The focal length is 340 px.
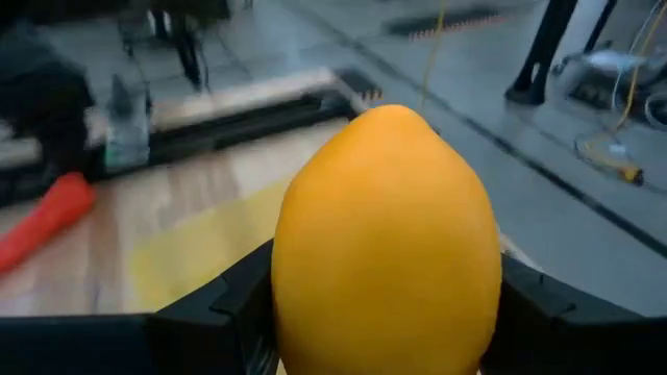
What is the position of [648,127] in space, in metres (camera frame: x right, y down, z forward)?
(1.893, -0.374, 2.049)

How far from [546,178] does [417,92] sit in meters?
1.04

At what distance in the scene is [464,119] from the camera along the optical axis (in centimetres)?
216.4

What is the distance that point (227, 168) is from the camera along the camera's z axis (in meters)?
0.45

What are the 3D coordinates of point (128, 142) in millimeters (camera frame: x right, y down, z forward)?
(-277, -62, 446)

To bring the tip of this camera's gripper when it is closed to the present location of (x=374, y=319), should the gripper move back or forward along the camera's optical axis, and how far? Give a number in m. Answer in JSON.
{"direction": "back", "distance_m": 0.044}

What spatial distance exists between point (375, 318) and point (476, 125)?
2254mm

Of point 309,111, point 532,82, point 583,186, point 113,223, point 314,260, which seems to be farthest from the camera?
point 532,82

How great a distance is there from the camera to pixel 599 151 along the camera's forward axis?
6.173 ft

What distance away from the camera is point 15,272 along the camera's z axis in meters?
0.33

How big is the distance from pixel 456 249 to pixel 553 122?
248.6cm

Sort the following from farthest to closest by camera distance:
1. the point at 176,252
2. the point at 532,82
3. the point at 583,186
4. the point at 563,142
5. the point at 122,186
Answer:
the point at 532,82 → the point at 563,142 → the point at 583,186 → the point at 122,186 → the point at 176,252

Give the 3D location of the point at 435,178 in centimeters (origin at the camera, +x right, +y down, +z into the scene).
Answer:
(1.9, -0.2, 6.8)

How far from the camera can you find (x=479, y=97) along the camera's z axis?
7.828 ft

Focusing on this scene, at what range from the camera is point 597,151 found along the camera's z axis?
6.175ft

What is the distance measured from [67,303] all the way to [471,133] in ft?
6.82

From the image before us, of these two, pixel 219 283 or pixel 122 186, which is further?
pixel 122 186

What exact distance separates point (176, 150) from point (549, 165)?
1908 mm

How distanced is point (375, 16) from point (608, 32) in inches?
83.13

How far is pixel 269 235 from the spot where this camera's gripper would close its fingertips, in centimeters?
26.4

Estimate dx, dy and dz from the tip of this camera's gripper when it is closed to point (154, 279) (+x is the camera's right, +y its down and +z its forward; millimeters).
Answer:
(-186, 68, 214)

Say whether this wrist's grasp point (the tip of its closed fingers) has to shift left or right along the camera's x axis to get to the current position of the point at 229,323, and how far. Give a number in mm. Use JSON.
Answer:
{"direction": "left", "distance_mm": 29}

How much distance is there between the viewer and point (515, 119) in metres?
2.15

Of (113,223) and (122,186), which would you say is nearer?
(113,223)

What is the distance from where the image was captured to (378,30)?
3296mm

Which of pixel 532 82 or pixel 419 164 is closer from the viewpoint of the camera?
pixel 419 164

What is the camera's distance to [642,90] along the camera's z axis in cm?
220.9
